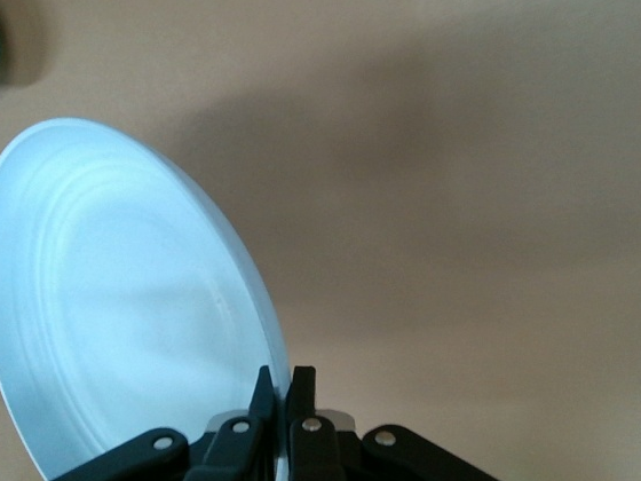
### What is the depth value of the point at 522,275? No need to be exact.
0.39 m

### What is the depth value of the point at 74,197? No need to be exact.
0.19 m

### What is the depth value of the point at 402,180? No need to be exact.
0.38 m

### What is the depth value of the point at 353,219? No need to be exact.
0.41 m

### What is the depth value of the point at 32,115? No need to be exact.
0.46 m

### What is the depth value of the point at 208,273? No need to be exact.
0.19 m

